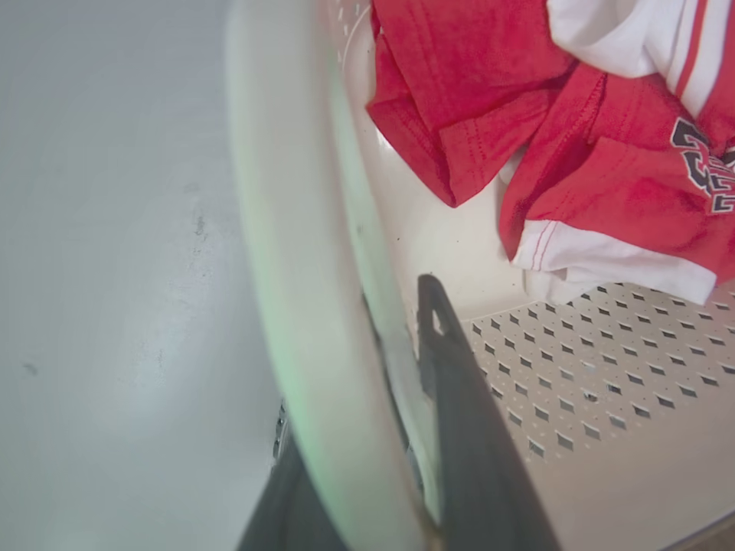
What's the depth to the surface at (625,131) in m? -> about 0.178 m
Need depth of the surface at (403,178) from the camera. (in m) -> about 0.241 m
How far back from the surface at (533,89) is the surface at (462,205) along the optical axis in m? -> about 0.042 m
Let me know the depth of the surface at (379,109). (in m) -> about 0.224 m
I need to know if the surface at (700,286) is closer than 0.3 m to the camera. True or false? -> true
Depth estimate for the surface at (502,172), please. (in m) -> about 0.228 m
